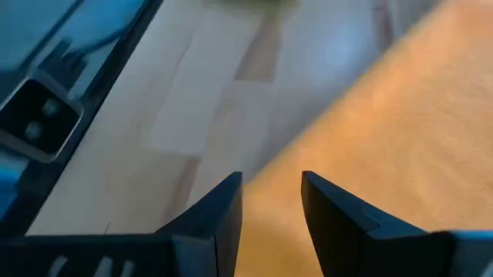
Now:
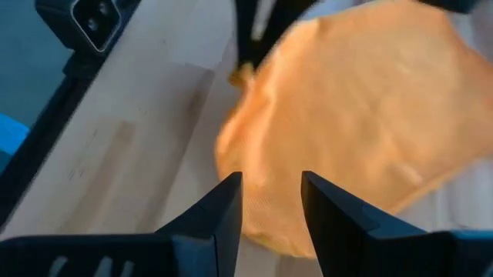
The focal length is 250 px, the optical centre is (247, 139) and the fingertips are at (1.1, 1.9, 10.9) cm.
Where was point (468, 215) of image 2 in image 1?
out of view
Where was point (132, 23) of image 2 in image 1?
[98, 115]
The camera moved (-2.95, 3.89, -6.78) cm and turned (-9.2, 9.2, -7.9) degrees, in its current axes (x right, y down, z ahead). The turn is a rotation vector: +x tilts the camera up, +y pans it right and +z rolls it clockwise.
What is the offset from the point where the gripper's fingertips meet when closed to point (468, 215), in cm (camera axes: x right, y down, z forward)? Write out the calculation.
Match in image 1: out of view, so can't triangulate
Estimated depth ≈ 21.6 cm
Right of the camera ≈ 19.3 cm
Down from the camera ≈ 6.7 cm
Offset = (right, down, depth) − fingertips = (19.3, 6.7, 21.6) − (1.1, 1.9, 10.9) = (18.2, 4.8, 10.7) cm
Would closing now pinch that exact spot? no
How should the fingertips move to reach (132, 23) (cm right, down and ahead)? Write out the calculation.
Match in image 1: (98, 115)
Lens distortion: small
With the camera's turn undone = (98, 115) rotated by (9.2, -9.2, 7.9) degrees = (39, 41)
Disparity in x = 39 − 132 = -93 px
Pixels from centre = 39 − 247 = -208 px
Depth = (focal length × move right − pixels from centre × move ahead) ÷ disparity = (250 × (-2.95) − (-208) × (-6.78)) ÷ (-93) = (-737.5 − 1410.24) ÷ (-93) = -2147.74 ÷ (-93) = 23.1 cm
Right of the camera ≈ -10.8 cm
Down from the camera ≈ -10.8 cm
Offset = (right, down, depth) − fingertips = (-10.8, -10.8, 23.1) − (1.1, 1.9, 10.9) = (-11.9, -12.7, 12.2) cm
Would closing now pinch that exact spot? no
